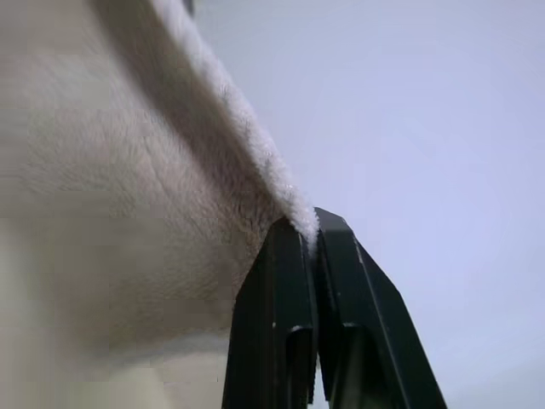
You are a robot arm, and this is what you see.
What's the range from the camera to point column 220, row 264? 10.5 centimeters
Next, the distance between point column 170, row 194 and point column 220, row 264. 2.7 centimeters
need distance point column 230, row 208 to point column 257, row 201 1.1 centimeters
Could you check if point column 319, row 257 is closer to the camera than 3 centimeters? No
If I'm looking through this camera, how far away is point column 381, row 277? 6.5 centimeters
Depth-wise, which is further back, point column 257, row 201 or point column 346, row 287? Point column 257, row 201
Could you estimate how far point column 230, row 208 is from the camera? 9.9 centimeters
Tell me the distance from the viewpoint to point column 170, row 194. 10.5 centimeters
